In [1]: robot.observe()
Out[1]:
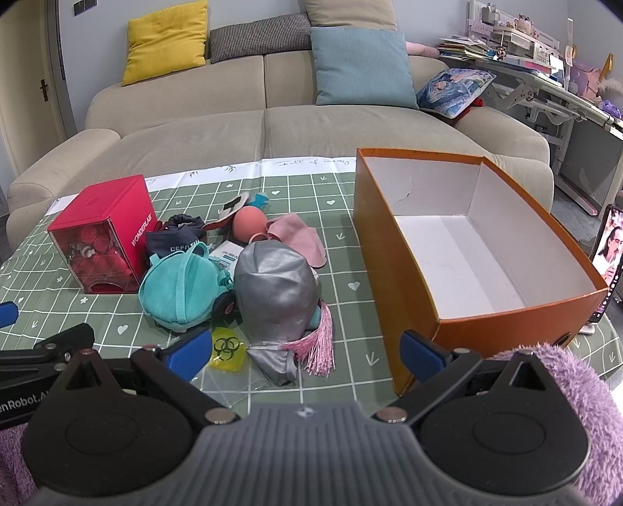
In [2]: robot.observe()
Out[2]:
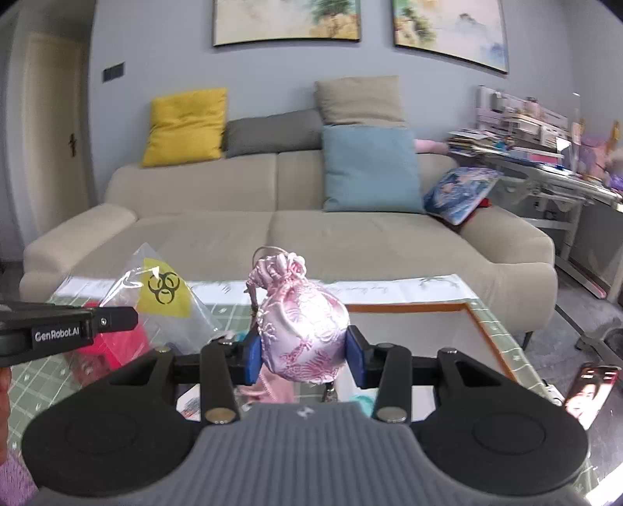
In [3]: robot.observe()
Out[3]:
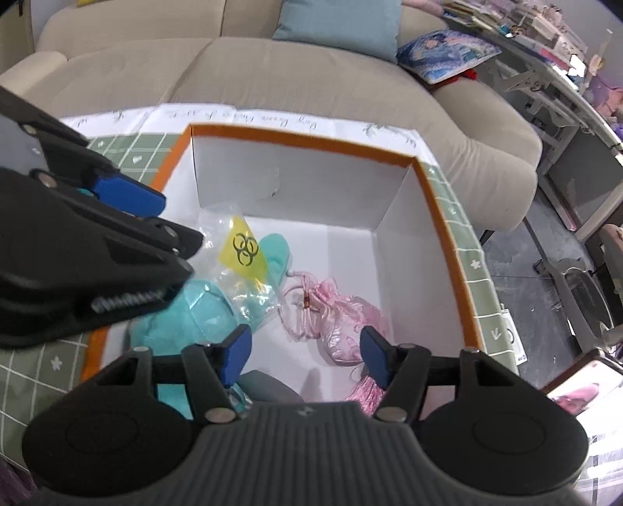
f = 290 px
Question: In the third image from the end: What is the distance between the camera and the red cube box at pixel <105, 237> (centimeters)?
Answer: 29.0 cm

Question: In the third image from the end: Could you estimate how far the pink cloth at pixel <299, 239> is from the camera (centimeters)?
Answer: 37.5 cm

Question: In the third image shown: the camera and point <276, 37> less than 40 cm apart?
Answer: no

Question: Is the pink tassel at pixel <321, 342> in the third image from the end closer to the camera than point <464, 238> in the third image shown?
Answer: yes

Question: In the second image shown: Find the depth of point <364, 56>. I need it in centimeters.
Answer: 125.9 cm

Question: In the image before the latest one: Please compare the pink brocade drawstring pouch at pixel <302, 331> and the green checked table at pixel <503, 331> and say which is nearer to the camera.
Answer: the pink brocade drawstring pouch

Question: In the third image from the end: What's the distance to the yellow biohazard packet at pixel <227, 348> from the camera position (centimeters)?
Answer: 27.8 cm

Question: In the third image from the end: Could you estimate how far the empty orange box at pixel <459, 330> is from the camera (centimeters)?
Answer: 16.4 cm

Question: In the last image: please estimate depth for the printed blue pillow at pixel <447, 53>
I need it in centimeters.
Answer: 70.1 cm

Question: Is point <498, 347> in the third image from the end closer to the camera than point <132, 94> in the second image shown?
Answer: yes

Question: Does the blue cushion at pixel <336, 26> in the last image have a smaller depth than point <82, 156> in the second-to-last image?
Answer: yes

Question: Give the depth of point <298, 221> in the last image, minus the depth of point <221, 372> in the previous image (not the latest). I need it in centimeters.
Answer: 25.4 cm

